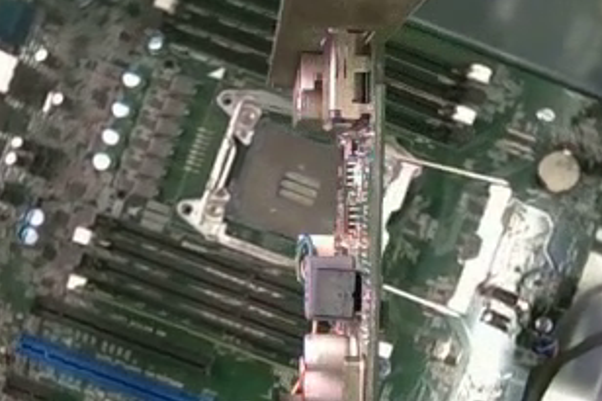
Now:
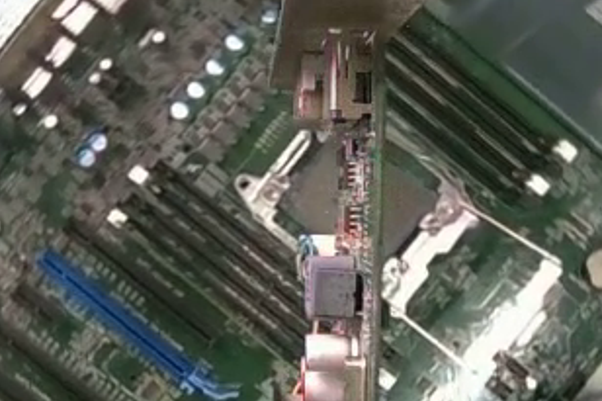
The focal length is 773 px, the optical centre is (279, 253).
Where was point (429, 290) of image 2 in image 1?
[396, 250]
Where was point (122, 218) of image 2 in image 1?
[81, 281]
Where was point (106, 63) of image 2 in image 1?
[17, 141]
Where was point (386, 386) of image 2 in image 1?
[386, 356]
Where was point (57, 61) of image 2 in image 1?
out of view
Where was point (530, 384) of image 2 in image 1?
[524, 306]
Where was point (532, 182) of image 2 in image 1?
[458, 114]
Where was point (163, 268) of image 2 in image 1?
[137, 316]
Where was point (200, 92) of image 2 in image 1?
[115, 137]
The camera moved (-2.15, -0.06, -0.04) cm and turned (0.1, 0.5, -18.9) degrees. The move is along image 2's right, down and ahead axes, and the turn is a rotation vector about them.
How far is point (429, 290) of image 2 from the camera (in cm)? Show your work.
Same point in image 1: (396, 250)
Lens distortion: small
Without the rotation = (396, 250) rotated by (-0.1, -0.5, 18.9) degrees = (384, 288)
Shift in x = 384 − 429 = -45 px
Pixels from centre = 384 − 279 = 105 px
Depth = (focal length × move right − pixels from centre × move ahead) ÷ shift = (773 × (-2.15) − 105 × (-0.04)) ÷ (-45) = (-1661.95 − (-4.2)) ÷ (-45) = -1657.75 ÷ (-45) = 36.8 cm
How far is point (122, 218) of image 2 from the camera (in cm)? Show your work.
Same point in image 1: (81, 281)
Lens distortion: small
Without the rotation = (81, 281) rotated by (-0.1, -0.5, 18.9) degrees = (75, 215)
Shift in x = 75 − 122 = -47 px
Pixels from centre = 75 − 279 = -204 px
Depth = (focal length × move right − pixels from centre × move ahead) ÷ shift = (773 × (-2.15) − (-204) × (-0.04)) ÷ (-47) = (-1661.95 − 8.16) ÷ (-47) = -1670.11 ÷ (-47) = 35.5 cm
